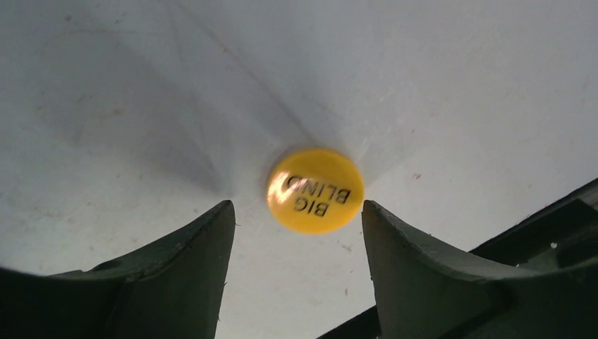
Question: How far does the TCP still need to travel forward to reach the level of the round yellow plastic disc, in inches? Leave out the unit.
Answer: 0.3

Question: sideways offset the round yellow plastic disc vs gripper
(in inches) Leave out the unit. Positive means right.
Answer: 0.3

